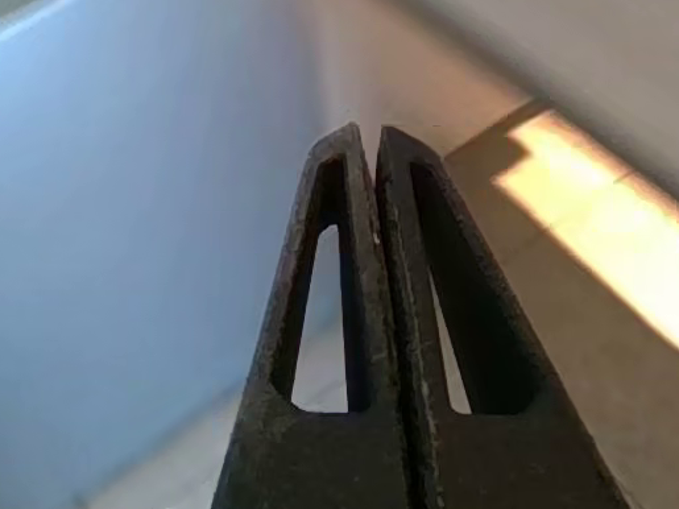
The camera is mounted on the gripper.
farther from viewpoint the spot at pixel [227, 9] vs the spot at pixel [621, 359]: The spot at pixel [621, 359].
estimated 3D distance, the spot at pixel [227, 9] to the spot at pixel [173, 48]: 5.7 centimeters.
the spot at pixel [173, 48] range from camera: 70.4 centimeters.
